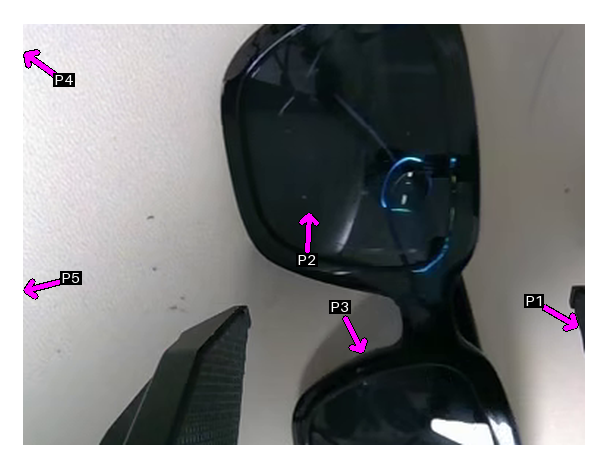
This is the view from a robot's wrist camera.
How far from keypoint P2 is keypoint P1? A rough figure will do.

3 inches

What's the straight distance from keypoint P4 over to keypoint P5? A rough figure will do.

2 inches

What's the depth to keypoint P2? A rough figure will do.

5 inches

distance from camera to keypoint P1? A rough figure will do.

6 inches

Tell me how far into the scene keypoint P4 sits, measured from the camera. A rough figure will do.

5 inches

